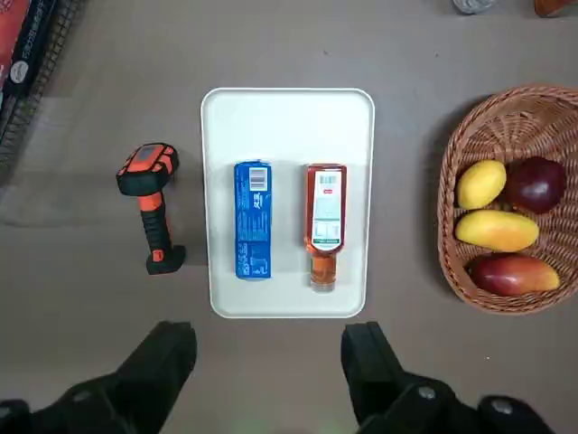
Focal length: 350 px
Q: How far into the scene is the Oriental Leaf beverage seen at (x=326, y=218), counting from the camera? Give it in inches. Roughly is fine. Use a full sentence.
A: Measured from the camera, the Oriental Leaf beverage seen at (x=326, y=218) is 20 in away.
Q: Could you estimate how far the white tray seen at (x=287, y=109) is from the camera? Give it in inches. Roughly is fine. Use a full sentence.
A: Along the camera's viewing axis, the white tray seen at (x=287, y=109) is 21 in out.
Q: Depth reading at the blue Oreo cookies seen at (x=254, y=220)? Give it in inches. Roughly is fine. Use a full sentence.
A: The blue Oreo cookies seen at (x=254, y=220) lies at roughly 20 in from the camera.
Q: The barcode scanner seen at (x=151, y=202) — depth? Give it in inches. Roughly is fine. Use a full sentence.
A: The z-distance from the camera to the barcode scanner seen at (x=151, y=202) is 19 in.
